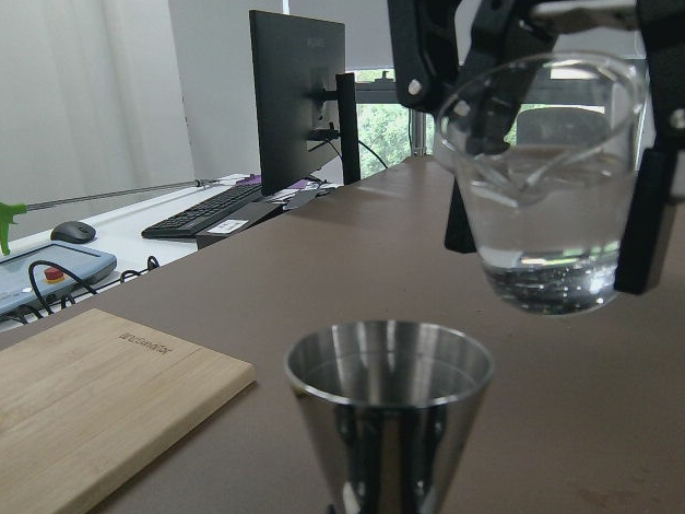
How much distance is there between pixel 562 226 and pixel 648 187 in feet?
0.08

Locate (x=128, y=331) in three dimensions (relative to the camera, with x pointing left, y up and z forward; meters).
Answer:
(0.218, -0.076, 0.517)

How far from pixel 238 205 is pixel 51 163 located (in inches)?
65.90

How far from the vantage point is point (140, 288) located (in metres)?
0.66

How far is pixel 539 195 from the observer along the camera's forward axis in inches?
5.27

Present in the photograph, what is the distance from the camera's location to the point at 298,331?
0.54m

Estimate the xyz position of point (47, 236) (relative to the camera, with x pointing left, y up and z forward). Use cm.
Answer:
(69.9, 4.8, 120.5)

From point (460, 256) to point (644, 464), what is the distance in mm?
393

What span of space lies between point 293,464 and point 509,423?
16.7 cm

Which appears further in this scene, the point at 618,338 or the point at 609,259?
the point at 618,338

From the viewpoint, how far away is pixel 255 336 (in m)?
0.53

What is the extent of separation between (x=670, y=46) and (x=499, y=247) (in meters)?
0.07

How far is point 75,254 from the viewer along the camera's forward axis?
3.302 ft

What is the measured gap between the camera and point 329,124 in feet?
3.94

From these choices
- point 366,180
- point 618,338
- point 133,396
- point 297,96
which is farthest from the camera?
point 366,180

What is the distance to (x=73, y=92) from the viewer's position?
8.020 ft

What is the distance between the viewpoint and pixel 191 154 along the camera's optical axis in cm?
233.5

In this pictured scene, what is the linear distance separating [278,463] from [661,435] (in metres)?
0.28

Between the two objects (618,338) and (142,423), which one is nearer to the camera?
(142,423)

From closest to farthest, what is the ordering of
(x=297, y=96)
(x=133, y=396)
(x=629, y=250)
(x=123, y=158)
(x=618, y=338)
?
(x=629, y=250) → (x=133, y=396) → (x=618, y=338) → (x=297, y=96) → (x=123, y=158)

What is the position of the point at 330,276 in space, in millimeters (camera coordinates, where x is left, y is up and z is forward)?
(16, -25, 669)

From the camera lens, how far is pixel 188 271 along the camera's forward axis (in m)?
0.71

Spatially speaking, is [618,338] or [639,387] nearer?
[639,387]
